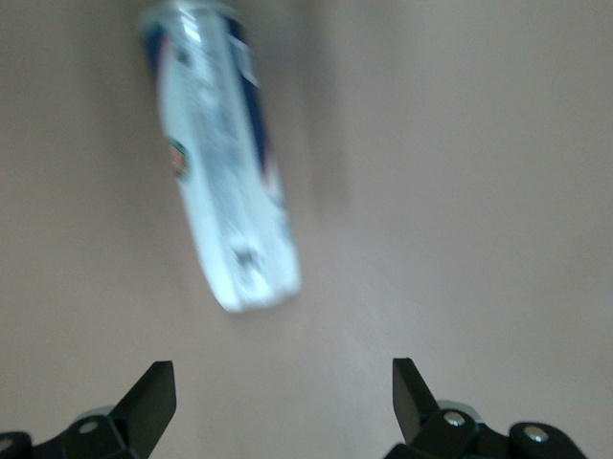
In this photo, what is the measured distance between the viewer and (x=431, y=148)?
0.318 m

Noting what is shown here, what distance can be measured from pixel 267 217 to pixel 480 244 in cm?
19.2

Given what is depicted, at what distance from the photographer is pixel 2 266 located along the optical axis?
339mm

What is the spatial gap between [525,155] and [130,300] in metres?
0.376

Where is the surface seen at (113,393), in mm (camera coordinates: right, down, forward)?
(-188, 157, 354)

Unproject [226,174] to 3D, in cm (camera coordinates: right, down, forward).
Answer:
(-5.7, -3.9, 25.8)

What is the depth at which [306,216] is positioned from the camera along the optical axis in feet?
1.076

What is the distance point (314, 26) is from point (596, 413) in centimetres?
43.6

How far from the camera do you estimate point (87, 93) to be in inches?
12.47

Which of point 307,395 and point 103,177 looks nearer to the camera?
point 103,177

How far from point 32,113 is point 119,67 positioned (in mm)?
87

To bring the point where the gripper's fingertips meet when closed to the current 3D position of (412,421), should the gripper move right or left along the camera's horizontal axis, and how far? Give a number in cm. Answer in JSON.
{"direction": "right", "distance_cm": 4.5}

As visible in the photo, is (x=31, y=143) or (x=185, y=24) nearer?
(x=185, y=24)

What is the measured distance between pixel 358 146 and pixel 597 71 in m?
0.208

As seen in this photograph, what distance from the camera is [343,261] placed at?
33.3 centimetres

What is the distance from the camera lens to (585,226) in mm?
324

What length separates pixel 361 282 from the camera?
1.098 ft

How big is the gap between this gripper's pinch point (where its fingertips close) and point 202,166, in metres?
0.152

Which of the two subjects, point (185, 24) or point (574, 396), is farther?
point (574, 396)

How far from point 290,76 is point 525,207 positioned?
23.3 cm

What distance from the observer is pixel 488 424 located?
0.349 metres

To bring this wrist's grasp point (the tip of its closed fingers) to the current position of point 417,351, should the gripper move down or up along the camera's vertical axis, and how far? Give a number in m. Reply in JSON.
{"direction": "down", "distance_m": 0.052}

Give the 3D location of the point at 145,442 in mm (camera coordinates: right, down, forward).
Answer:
(-55, 70, 122)

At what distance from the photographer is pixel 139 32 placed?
31.0 cm

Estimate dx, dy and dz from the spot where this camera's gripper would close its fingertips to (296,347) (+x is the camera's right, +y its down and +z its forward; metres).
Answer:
(-0.001, 0.049, 0.180)

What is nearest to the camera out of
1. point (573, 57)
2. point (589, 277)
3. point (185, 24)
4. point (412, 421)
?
point (412, 421)

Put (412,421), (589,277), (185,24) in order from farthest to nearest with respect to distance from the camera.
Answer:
(589,277) > (185,24) > (412,421)
